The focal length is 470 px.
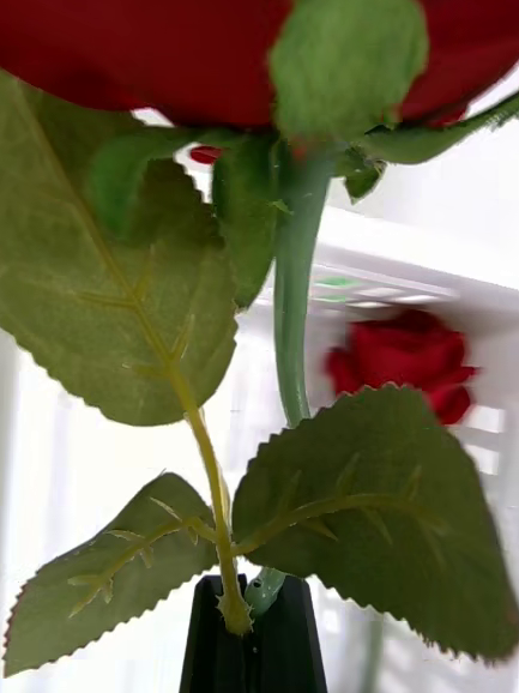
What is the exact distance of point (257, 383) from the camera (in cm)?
29.2

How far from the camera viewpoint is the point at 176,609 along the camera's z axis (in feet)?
0.911

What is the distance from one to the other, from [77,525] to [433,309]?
0.240 m

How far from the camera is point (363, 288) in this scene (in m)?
0.244

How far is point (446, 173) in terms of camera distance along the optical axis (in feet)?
1.141

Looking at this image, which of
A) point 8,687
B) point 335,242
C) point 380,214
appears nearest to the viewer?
point 335,242

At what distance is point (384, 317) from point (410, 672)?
24.5 centimetres

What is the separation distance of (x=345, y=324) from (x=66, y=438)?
183 millimetres

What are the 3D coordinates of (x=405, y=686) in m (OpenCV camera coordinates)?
(0.101, 0.235, 0.322)

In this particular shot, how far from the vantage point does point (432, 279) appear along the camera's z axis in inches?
8.49

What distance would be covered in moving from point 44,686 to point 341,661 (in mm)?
193

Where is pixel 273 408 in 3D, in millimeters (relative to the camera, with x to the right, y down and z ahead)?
(9, 39, 298)

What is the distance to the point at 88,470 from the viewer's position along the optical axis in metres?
0.256

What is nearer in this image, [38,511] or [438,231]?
[38,511]

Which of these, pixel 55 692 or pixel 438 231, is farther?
pixel 438 231

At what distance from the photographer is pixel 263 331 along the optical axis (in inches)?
11.46

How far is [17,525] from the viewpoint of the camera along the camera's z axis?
245mm

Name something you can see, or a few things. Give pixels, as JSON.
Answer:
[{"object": "red flower", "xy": [140, 41]}]
